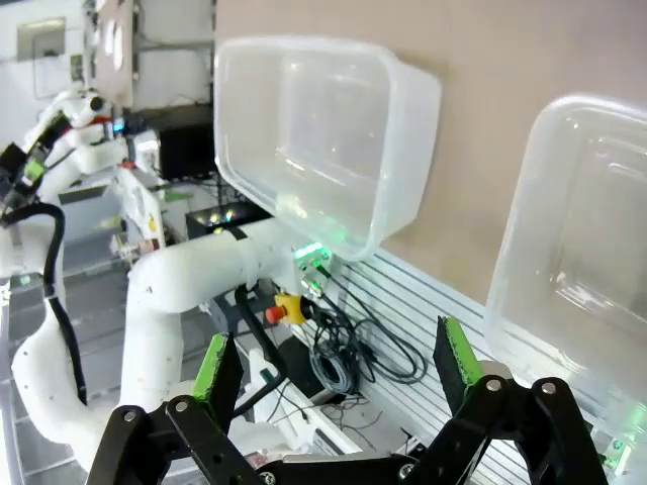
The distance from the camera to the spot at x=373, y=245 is 33.9 centimetres.
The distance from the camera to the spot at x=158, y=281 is 56.3 centimetres.
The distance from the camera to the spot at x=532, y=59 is 25.5 centimetres.
